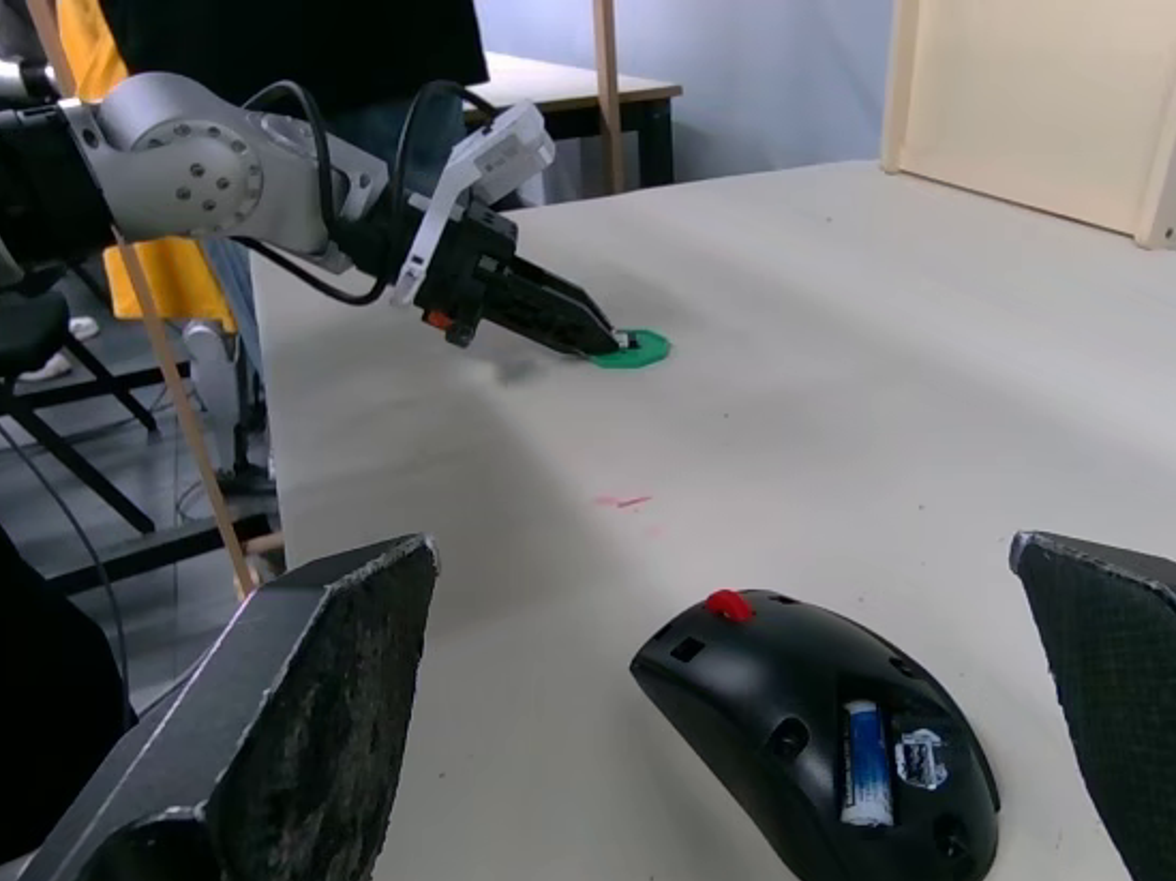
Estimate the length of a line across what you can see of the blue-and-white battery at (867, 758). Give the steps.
Real size ≈ 3.0 cm
Opposite edges: (867, 702), (867, 826)
Size in the image = 826 − 702 = 124 px
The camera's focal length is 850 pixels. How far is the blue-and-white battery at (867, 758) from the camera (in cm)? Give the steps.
Depth = focal length × real size ÷ size in the image = 850 × 3.0 ÷ 124 = 20.6 cm
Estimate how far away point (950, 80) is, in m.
0.757
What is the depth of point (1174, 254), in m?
0.604
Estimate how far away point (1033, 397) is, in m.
0.410
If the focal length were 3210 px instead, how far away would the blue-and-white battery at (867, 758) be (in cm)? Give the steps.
Depth = focal length × real size ÷ size in the image = 3210 × 3.0 ÷ 124 = 77.7 cm
